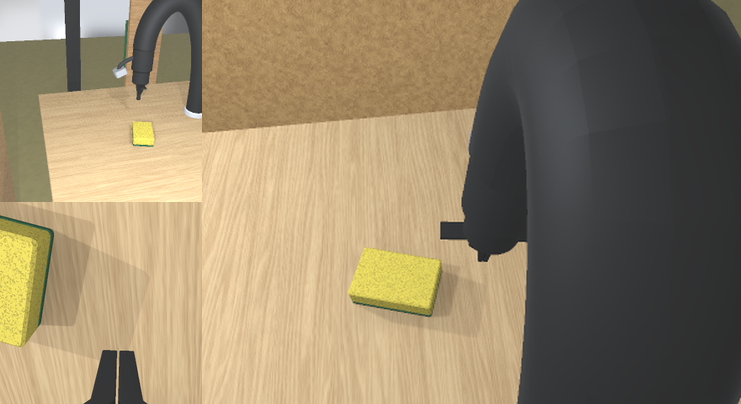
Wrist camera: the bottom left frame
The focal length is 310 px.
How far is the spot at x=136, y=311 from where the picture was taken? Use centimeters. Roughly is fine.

21 cm

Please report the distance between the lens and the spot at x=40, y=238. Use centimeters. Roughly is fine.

17 cm

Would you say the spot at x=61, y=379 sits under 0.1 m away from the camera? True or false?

False

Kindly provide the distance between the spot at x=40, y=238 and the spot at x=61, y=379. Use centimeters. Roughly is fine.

12 cm

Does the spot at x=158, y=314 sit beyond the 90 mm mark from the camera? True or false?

True

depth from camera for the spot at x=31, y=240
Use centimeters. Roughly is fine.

17 cm

